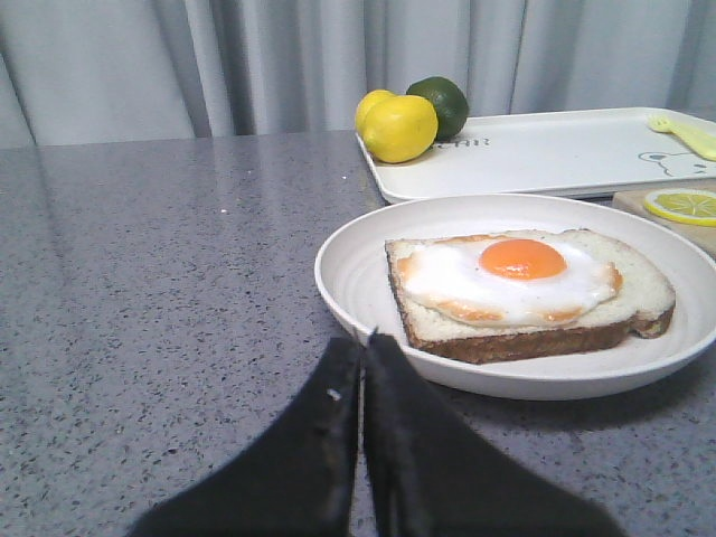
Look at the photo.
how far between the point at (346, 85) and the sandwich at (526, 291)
Approx. 494 mm

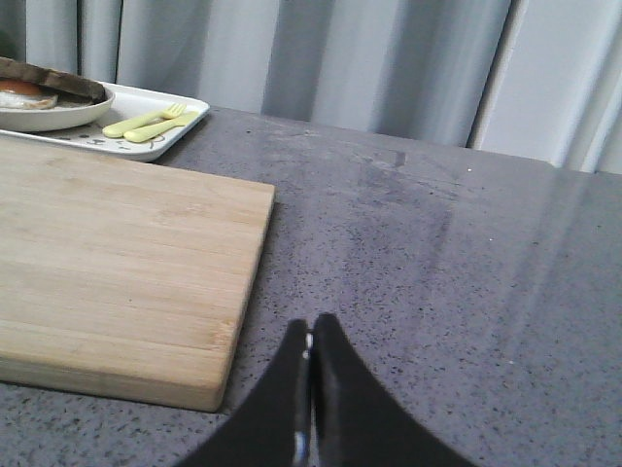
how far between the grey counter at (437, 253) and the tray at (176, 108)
Approx. 393 mm

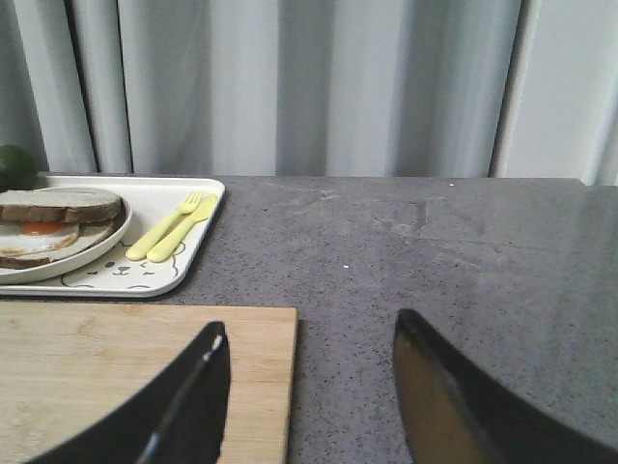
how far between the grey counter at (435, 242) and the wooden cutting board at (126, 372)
Approx. 351 mm

